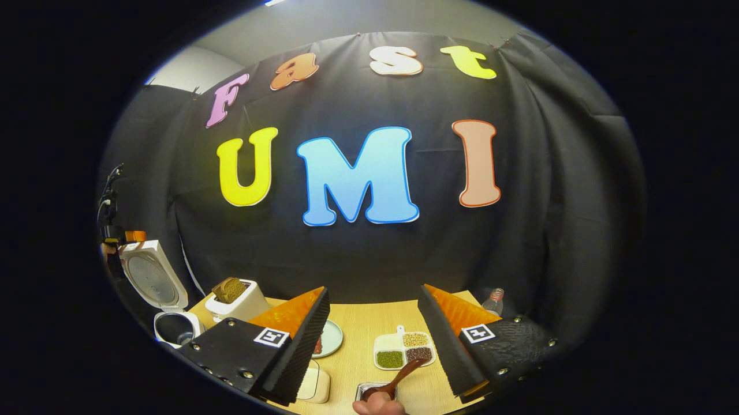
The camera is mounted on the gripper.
**Question:** the camera and the white toaster at (240, 302) more than 700 mm apart?
**Answer:** No.

**Question:** the camera and the bottle at (492, 301) more than 150 mm apart?
**Answer:** Yes.

**Question:** the camera and the small plate at (332, 339) more than 800 mm apart?
**Answer:** No.

**Question:** the camera and pixel (399, 218) more than 200 mm apart?
**Answer:** Yes.

